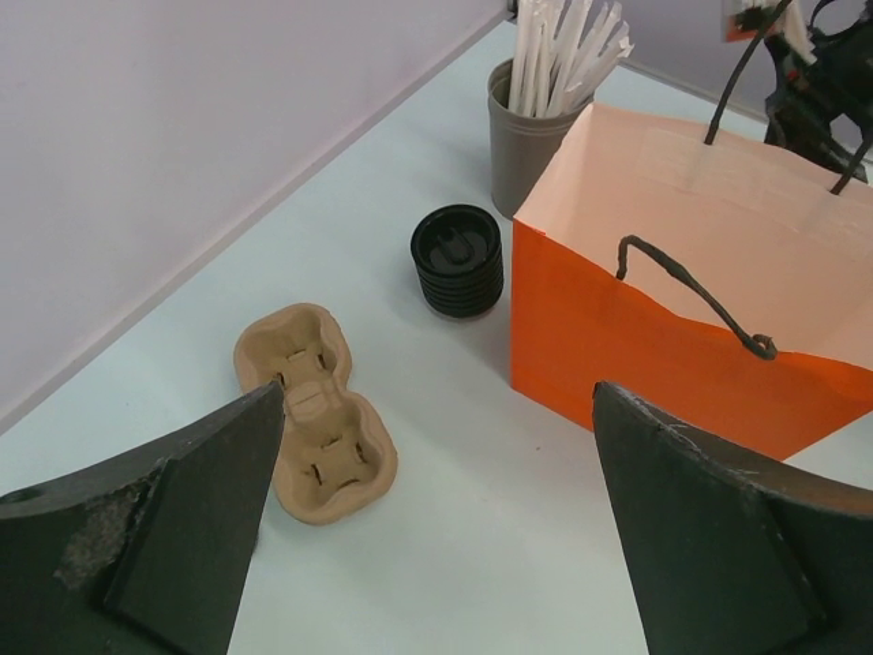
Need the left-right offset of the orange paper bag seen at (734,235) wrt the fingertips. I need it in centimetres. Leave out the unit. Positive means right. 20.2
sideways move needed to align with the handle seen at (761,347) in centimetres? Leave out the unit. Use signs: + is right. 14.5
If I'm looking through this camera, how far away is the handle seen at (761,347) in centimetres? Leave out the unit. 23.6
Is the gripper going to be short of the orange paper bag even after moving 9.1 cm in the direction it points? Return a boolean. True
